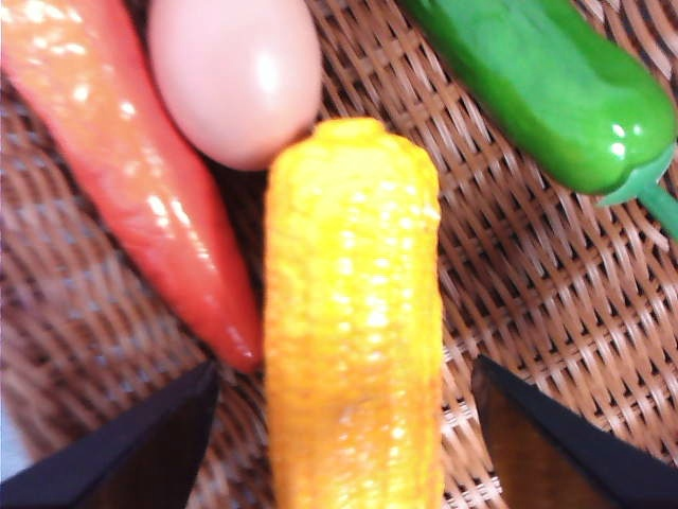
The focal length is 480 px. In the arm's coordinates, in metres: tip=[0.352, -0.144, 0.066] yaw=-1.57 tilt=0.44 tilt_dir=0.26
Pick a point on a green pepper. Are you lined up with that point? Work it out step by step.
Green pepper: at (573, 100)
Going straight down, the gripper lands at: (350, 370)
Offset right in the picture ≈ 0.054 m
Offset up in the picture ≈ 0.064 m
Picture right, in the arm's axes = (cos(yaw), sin(yaw)) = (cos(-1.57), sin(-1.57)) = (0.001, -1.000)
Picture up, in the arm's axes = (-sin(yaw), cos(yaw)) = (1.000, 0.001)
Move = offset right · picture right + offset up · picture up = 0.054 · (0.001, -1.000) + 0.064 · (1.000, 0.001) = (0.064, -0.054) m
Goal = tip + move = (0.352, -0.144) + (0.064, -0.054) = (0.416, -0.198) m
Distance to move = √(0.064² + (-0.054)²) = 0.084 m
Lined up (within 0.02 m)? 0.084 ≥ 0.02, so no
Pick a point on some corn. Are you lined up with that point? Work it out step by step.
Corn: at (354, 328)
Going straight down, the gripper lands at: (350, 370)
Offset right in the picture ≈ 0.003 m
Offset up in the picture ≈ 0.012 m
Picture right, in the arm's axes = (cos(yaw), sin(yaw)) = (cos(-1.57), sin(-1.57)) = (0.001, -1.000)
Picture up, in the arm's axes = (-sin(yaw), cos(yaw)) = (1.000, 0.001)
Move = offset right · picture right + offset up · picture up = 0.003 · (0.001, -1.000) + 0.012 · (1.000, 0.001) = (0.012, -0.003) m
Goal = tip + move = (0.352, -0.144) + (0.012, -0.003) = (0.364, -0.147) m
Distance to move = √(0.012² + (-0.003)²) = 0.012 m
Lined up (within 0.02 m)? 0.012 < 0.02, so yes
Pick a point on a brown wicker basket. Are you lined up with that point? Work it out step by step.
Brown wicker basket: at (558, 285)
Going straight down, the gripper lands at: (350, 370)
Offset right in the picture ≈ 0.061 m
Offset up in the picture ≈ 0.021 m
Picture right, in the arm's axes = (cos(yaw), sin(yaw)) = (cos(-1.57), sin(-1.57)) = (0.001, -1.000)
Picture up, in the arm's axes = (-sin(yaw), cos(yaw)) = (1.000, 0.001)
Move = offset right · picture right + offset up · picture up = 0.061 · (0.001, -1.000) + 0.021 · (1.000, 0.001) = (0.021, -0.061) m
Goal = tip + move = (0.352, -0.144) + (0.021, -0.061) = (0.373, -0.205) m
Distance to move = √(0.021² + (-0.061)²) = 0.065 m
Lined up (within 0.02 m)? 0.065 ≥ 0.02, so no
